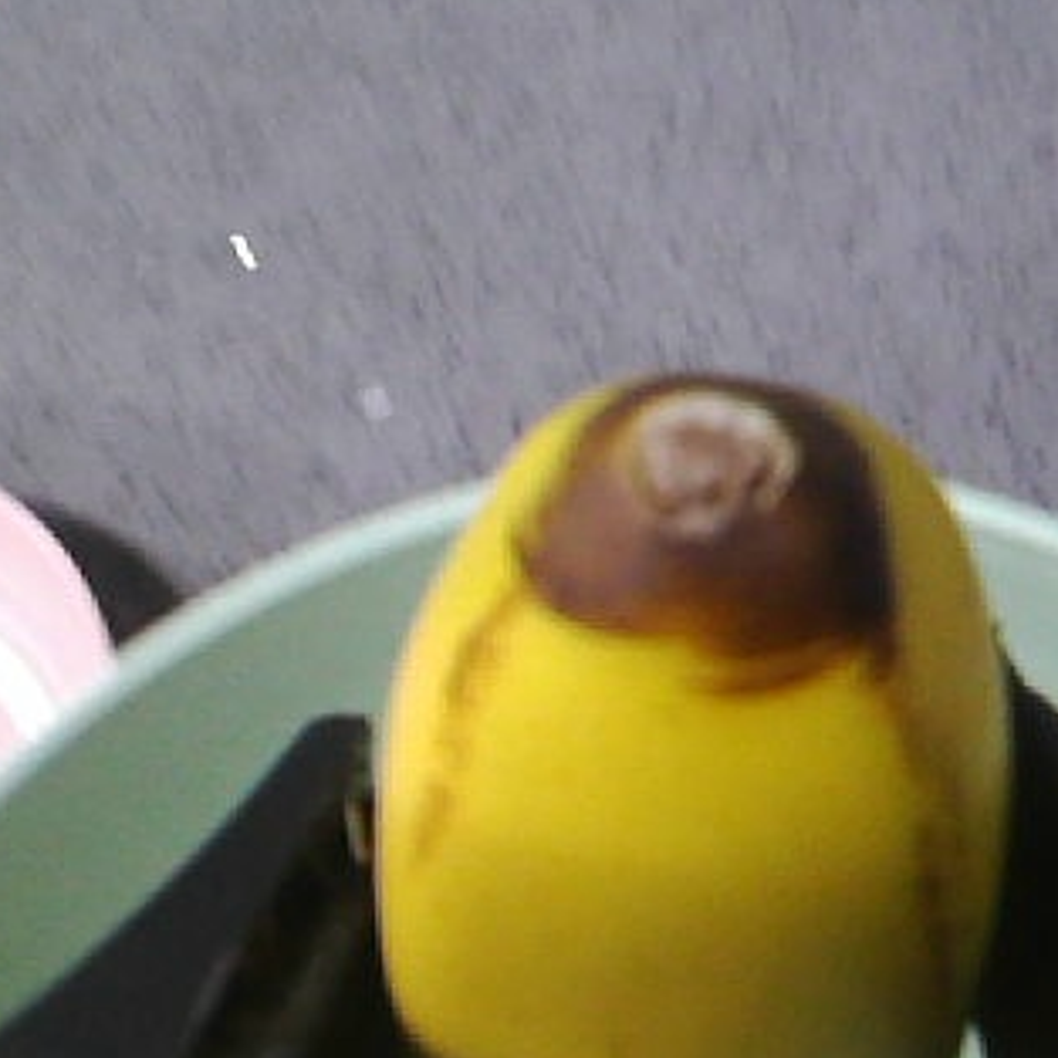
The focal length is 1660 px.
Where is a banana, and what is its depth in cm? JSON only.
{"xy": [701, 755], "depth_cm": 7.7}
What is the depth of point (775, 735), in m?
0.078
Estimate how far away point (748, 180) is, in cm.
35.5
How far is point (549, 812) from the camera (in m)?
0.079
